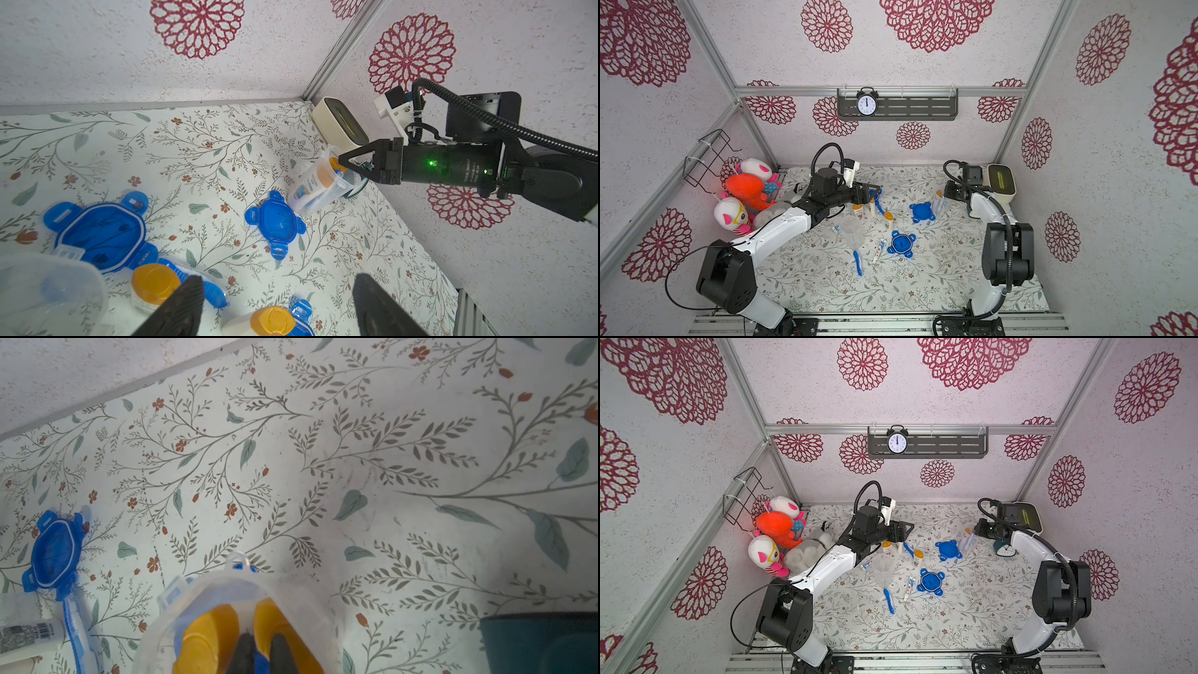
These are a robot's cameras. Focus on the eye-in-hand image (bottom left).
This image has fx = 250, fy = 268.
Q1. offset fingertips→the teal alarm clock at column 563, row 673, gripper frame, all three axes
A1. 12 cm right, 1 cm down and 0 cm forward, relative to the hand.

